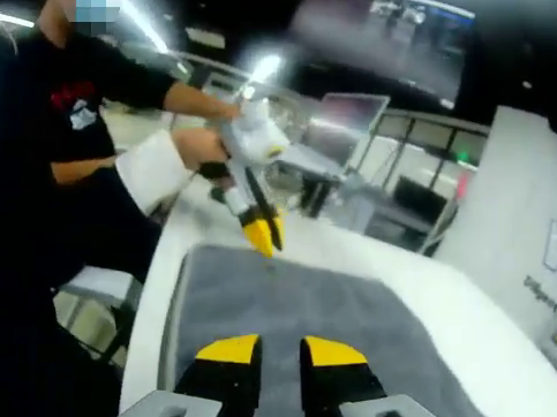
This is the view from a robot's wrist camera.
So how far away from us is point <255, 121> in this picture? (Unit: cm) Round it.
31 cm

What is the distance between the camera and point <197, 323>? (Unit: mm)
173 mm

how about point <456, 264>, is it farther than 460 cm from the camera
no

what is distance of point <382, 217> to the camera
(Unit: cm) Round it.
218 cm

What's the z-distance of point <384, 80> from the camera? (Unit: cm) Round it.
55 cm

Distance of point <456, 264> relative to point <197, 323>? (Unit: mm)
2758 mm

